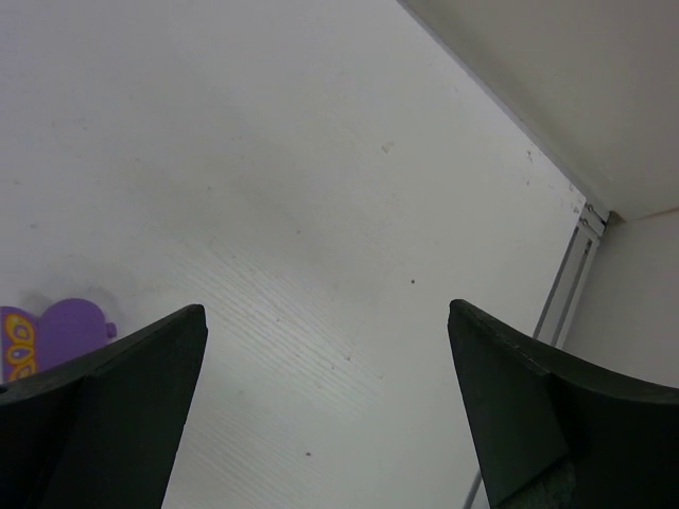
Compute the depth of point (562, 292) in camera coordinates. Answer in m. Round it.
About 0.53 meters

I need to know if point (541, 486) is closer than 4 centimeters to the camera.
No

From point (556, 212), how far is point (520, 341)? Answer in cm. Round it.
About 51 centimeters

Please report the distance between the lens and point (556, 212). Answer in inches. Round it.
About 21 inches

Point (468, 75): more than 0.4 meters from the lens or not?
Yes

